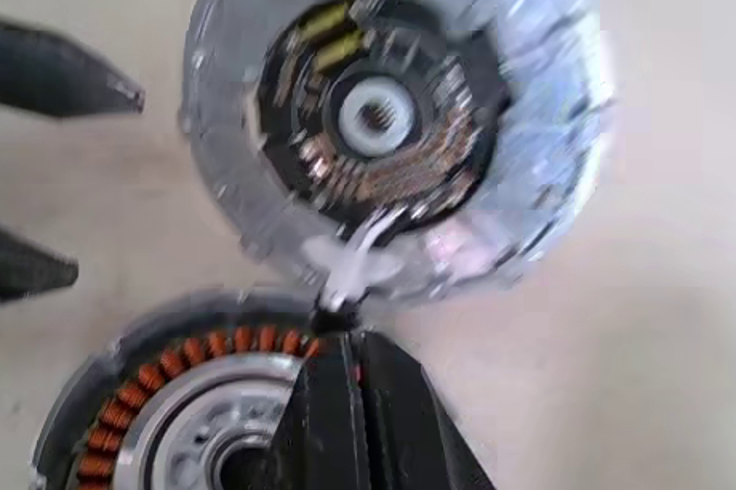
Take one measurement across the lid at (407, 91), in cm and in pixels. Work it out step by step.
Actual span ≈ 8.8 cm
Endpoints: (184, 64), (608, 116)
Span in pixels = √((608 − 184)² + (116 − 64)²) = 427 px
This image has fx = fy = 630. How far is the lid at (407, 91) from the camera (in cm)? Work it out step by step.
Depth = focal length × actual span ÷ span in pixels = 630 × 8.8 ÷ 427 = 13.0 cm
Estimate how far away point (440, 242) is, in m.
0.141
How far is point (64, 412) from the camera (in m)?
0.136
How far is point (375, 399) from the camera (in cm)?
7.9
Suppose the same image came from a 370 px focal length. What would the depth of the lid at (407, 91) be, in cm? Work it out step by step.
Depth = focal length × actual span ÷ span in pixels = 370 × 8.8 ÷ 427 = 7.6 cm
